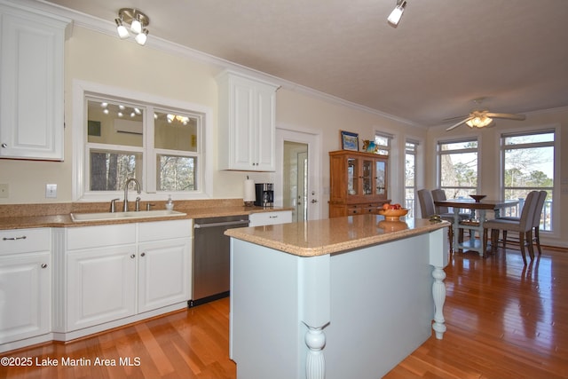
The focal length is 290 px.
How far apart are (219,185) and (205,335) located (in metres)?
1.69

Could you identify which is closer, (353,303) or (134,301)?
(353,303)

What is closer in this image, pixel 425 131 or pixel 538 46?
pixel 538 46

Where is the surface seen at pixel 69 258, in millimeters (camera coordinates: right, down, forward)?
(-1522, 492, 2053)

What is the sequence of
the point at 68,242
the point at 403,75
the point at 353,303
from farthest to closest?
the point at 403,75 → the point at 68,242 → the point at 353,303

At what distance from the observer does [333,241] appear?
134 cm

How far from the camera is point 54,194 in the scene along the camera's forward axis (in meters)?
2.42

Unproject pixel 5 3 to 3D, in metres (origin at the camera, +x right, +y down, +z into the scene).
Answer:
(-1.95, -1.30, 2.03)

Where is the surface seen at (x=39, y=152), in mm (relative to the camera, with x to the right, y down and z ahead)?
(-1832, -279, 2166)

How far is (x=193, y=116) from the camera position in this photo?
10.8 ft

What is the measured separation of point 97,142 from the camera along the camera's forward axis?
8.87 ft

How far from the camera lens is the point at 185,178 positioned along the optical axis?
3266mm

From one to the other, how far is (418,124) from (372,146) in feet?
7.17

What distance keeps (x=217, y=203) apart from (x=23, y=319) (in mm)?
1882

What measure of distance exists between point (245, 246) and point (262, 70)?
2.68m

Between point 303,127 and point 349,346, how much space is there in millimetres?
3247

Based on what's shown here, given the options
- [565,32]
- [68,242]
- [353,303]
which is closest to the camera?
[353,303]

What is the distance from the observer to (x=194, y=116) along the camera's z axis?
331cm

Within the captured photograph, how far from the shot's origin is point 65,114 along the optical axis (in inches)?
96.9

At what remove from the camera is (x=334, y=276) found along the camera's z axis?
144cm

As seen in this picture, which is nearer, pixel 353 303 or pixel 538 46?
pixel 353 303

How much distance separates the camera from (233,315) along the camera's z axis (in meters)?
1.71

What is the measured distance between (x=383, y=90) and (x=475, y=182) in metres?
3.55
